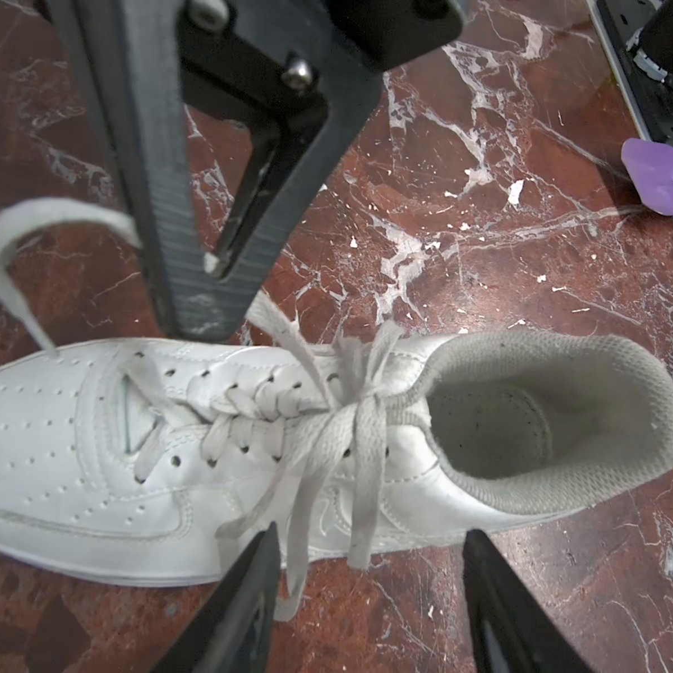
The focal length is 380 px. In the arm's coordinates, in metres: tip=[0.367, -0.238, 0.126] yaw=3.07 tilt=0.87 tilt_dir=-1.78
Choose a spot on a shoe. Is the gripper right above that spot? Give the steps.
Shoe: pixel (114, 459)
Going straight down, the gripper lands at: (358, 545)
Offset right in the picture ~ -0.084 m
Offset up in the picture ~ 0.025 m
Picture right, in the arm's axes = (cos(yaw), sin(yaw)) = (cos(3.07), sin(3.07)) = (-0.997, 0.072)
Picture up, in the arm's axes = (-sin(yaw), cos(yaw)) = (-0.072, -0.997)
Move = offset right * picture right + offset up * picture up = -0.084 * (-0.997, 0.072) + 0.025 * (-0.072, -0.997) = (0.082, -0.031) m
Goal = tip + move = (0.367, -0.238) + (0.082, -0.031) = (0.449, -0.269) m
Length of the move = sqrt(0.082**2 + (-0.031)**2) = 0.088 m
Lined up (within 0.02 m)? 0.088 >= 0.02, so no
